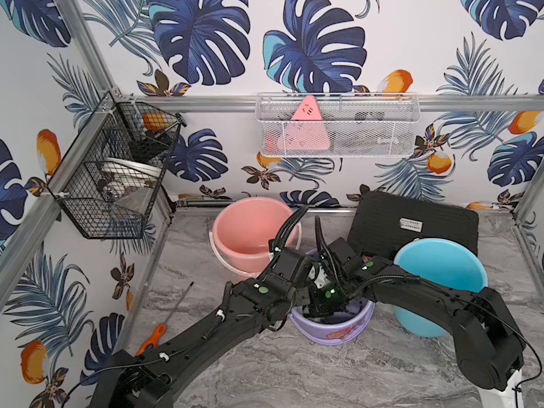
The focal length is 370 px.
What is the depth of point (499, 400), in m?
0.570
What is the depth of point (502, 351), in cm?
55.0
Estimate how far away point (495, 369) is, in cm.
53.0
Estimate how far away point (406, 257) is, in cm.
89.6
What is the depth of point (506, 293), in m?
1.048
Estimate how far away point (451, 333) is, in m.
0.537
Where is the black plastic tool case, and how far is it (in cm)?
(387, 222), 111.4 cm
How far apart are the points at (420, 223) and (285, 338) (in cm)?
51.8
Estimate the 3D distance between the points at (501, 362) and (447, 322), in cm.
9.5
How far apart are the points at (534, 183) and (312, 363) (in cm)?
86.8
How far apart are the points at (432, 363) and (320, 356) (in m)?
0.280
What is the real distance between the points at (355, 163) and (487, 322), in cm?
68.0
